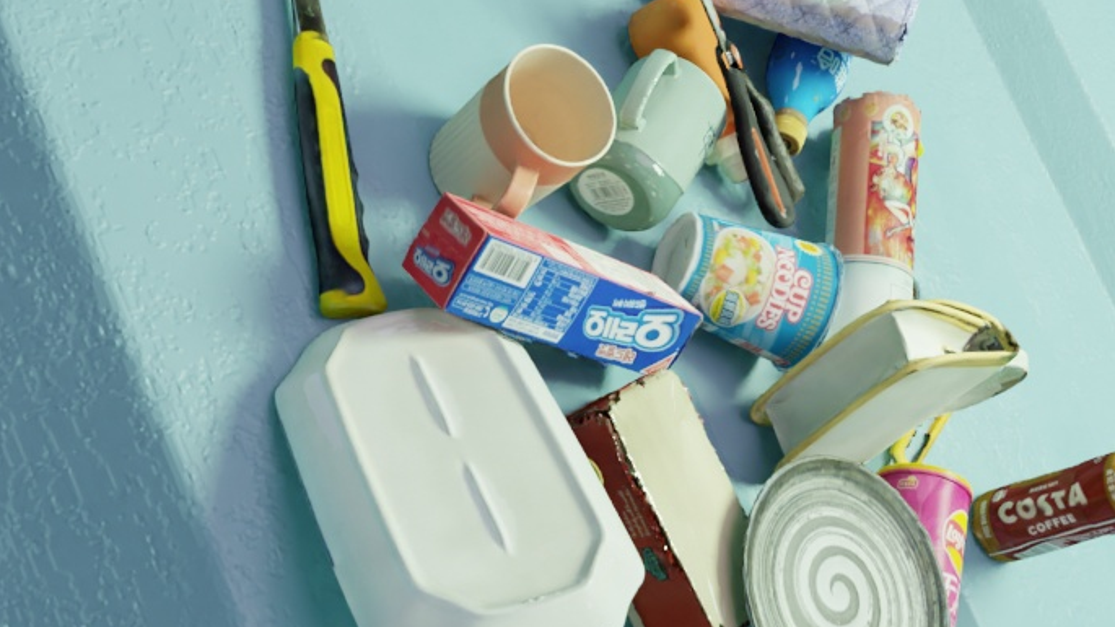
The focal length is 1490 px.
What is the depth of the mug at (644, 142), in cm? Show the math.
Edge pixels: (692, 62), (608, 228)
Physical size across the line of sight ≈ 12.8 cm
Size in the image = √((692 - 608)² + (228 - 62)²) = 186 px
Depth = focal length × physical size / size in the image = 1490 × 12.8 / 186 = 102.5 cm
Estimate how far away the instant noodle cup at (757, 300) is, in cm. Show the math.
Edge pixels: (652, 261), (835, 309)
Physical size across the line of sight ≈ 13.2 cm
Size in the image = √((835 - 652)² + (309 - 261)²) = 189 px
Depth = focal length × physical size / size in the image = 1490 × 13.2 / 189 = 104.1 cm
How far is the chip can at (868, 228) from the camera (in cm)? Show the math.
Edge pixels: (879, 92), (869, 311)
Physical size across the line of sight ≈ 16.6 cm
Size in the image = √((879 - 869)² + (311 - 92)²) = 219 px
Depth = focal length × physical size / size in the image = 1490 × 16.6 / 219 = 112.9 cm
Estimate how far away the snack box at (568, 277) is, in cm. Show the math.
Edge pixels: (413, 239), (684, 345)
Physical size across the line of sight ≈ 18.1 cm
Size in the image = √((684 - 413)² + (345 - 239)²) = 291 px
Depth = focal length × physical size / size in the image = 1490 × 18.1 / 291 = 92.7 cm
